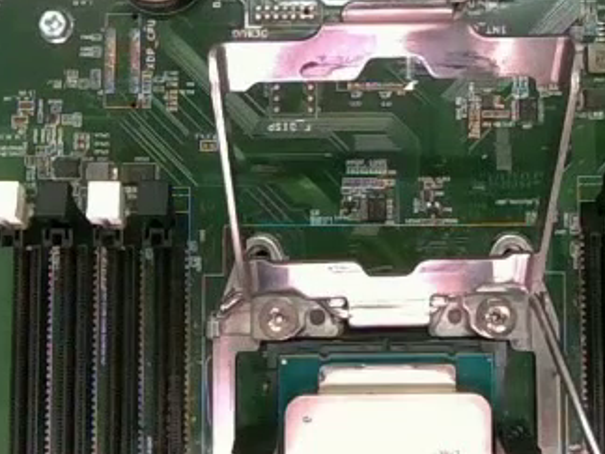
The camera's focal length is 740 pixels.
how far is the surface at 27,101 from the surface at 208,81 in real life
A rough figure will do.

Around 0.04 meters.

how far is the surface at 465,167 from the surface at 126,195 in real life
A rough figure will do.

Around 0.07 meters.

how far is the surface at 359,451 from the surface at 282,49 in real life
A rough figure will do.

Around 0.08 meters.

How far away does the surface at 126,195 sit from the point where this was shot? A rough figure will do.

Around 0.15 meters.

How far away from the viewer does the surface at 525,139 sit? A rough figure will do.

Around 0.16 meters.

